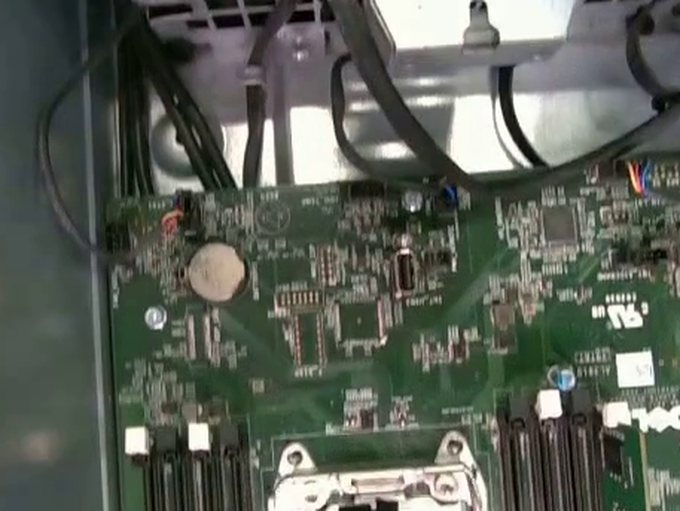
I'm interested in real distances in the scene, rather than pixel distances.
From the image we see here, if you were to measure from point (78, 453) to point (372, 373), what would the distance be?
10.0cm

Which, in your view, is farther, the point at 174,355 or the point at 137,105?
the point at 137,105

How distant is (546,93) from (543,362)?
0.104m

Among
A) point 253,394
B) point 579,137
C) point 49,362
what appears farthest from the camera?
point 579,137

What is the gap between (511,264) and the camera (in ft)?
0.694

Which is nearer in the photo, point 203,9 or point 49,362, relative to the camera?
point 49,362

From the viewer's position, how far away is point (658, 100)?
22.9cm

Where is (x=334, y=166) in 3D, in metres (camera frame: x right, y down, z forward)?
(-0.002, -0.034, 0.230)

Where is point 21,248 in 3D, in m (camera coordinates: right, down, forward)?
(-0.088, -0.002, 0.162)

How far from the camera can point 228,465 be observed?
200 mm

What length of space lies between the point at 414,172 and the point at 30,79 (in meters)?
0.131

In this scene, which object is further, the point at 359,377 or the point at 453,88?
the point at 453,88

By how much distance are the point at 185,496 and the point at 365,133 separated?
0.485 feet

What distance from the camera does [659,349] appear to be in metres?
0.208

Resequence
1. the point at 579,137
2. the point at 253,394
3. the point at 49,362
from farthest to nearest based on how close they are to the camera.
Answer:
the point at 579,137
the point at 253,394
the point at 49,362

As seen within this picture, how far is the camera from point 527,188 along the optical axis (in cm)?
20.5

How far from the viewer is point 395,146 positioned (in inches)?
9.04

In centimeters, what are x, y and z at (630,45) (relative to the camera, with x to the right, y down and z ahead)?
(10.1, -7.3, 20.9)

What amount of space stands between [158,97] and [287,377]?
0.396 feet

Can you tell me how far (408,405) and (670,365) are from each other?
0.309ft

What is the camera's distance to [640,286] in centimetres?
21.0

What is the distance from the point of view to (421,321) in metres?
0.209

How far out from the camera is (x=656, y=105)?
0.229m
